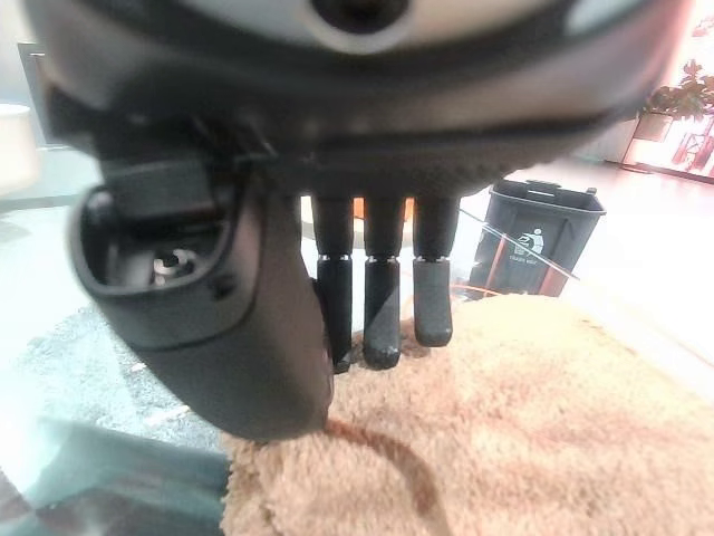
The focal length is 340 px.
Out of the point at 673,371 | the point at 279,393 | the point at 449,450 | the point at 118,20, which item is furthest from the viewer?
the point at 673,371

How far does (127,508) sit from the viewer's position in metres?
0.12

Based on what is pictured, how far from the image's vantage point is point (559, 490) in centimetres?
9.4

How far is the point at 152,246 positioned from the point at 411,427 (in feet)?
0.29

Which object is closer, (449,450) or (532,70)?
(532,70)

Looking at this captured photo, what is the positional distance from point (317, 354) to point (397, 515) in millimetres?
49

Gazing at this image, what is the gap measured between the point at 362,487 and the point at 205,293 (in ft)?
0.25

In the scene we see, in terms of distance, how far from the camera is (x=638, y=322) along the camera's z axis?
216mm

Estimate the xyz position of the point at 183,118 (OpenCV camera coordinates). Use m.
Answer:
(-0.022, -0.021, 0.045)

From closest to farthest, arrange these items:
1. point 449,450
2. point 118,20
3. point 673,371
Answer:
point 118,20 → point 449,450 → point 673,371

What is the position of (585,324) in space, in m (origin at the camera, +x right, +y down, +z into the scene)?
(0.111, 0.022, 0.162)

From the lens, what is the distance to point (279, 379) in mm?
68

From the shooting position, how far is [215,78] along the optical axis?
4.1cm

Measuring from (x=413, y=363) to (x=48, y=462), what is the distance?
0.14 m

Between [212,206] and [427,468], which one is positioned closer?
[212,206]

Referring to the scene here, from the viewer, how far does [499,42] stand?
0.132 ft

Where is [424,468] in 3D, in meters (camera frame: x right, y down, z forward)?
(0.020, 0.054, 0.095)

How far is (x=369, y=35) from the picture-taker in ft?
0.13

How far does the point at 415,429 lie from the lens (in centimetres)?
10.3

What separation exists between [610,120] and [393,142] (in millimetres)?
34

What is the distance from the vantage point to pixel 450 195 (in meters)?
0.08

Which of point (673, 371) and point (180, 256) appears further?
point (673, 371)

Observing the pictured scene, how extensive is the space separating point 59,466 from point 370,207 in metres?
0.15
